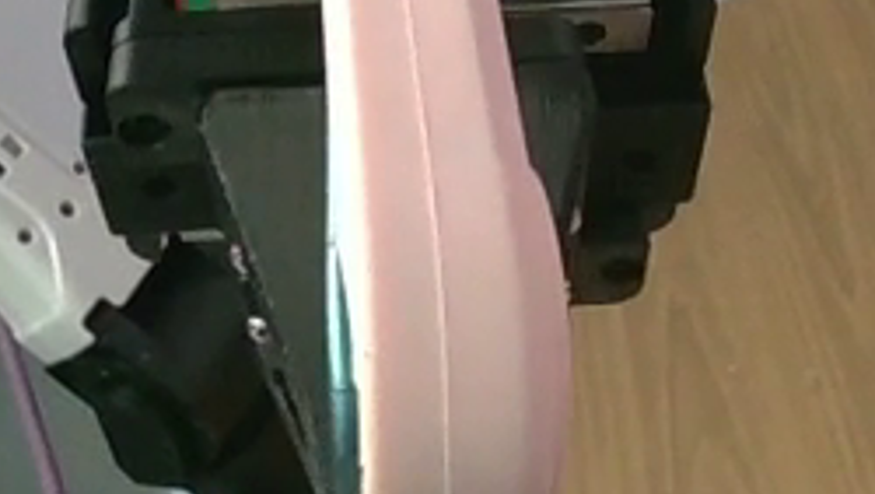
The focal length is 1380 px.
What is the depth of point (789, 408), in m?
0.508
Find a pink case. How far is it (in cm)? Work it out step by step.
Location: (446, 239)
Opposite edges: (354, 361), (567, 351)
Size in pixels = sqrt((567 - 354)^2 + (361 - 351)^2) = 213 px
Actual size: about 1.3 cm
Depth = focal length * actual size / size in pixels = 1380 * 1.3 / 213 = 8.4 cm
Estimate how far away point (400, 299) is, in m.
0.080
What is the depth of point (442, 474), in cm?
8.1
